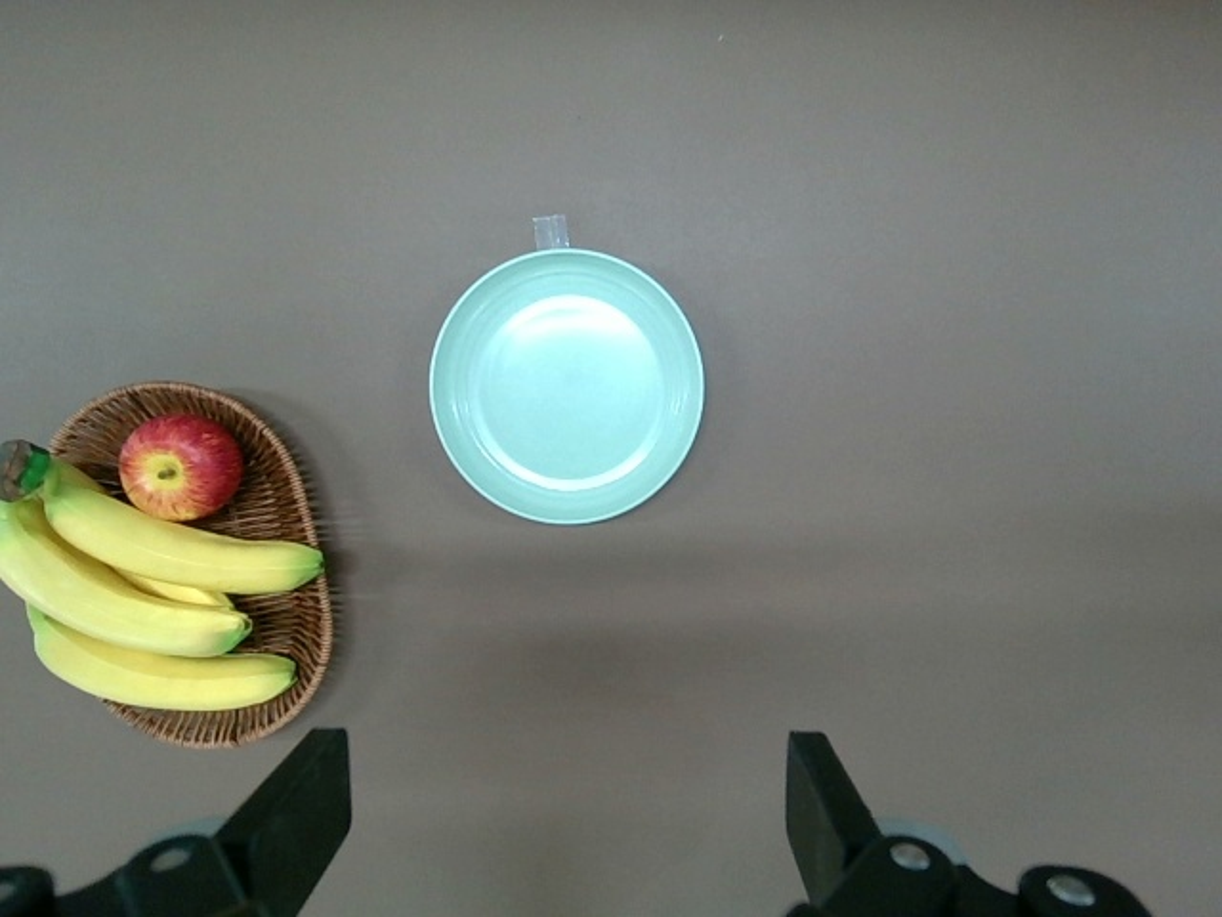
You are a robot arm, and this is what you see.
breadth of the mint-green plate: 198mm.
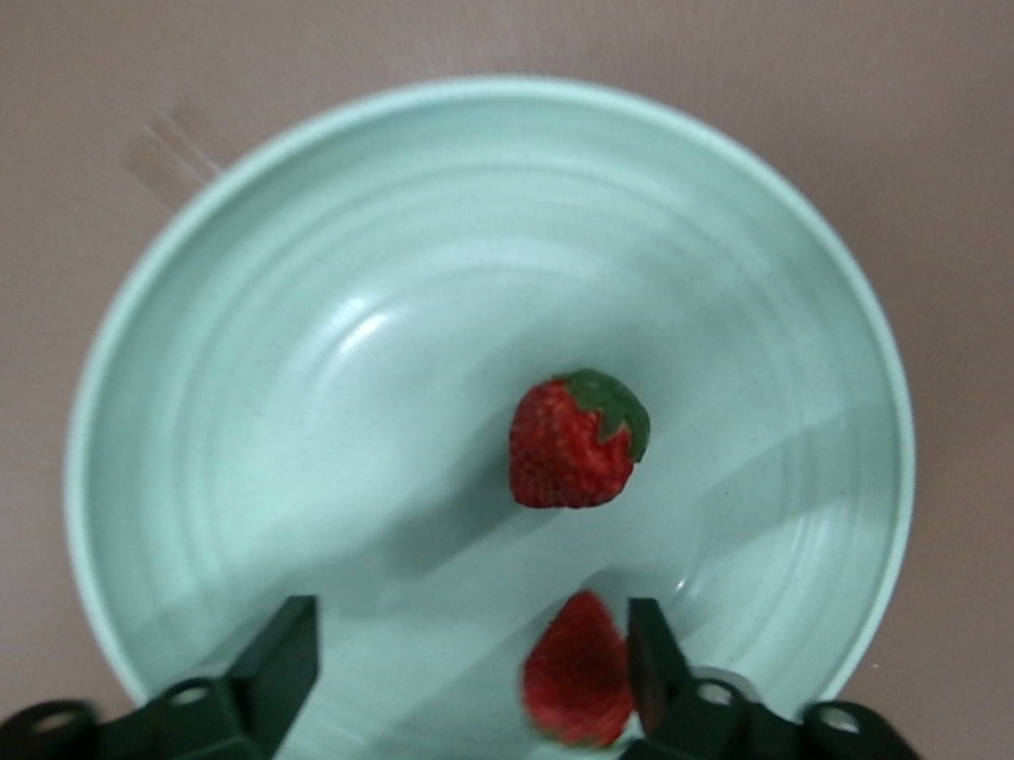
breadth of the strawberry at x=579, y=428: 33mm.
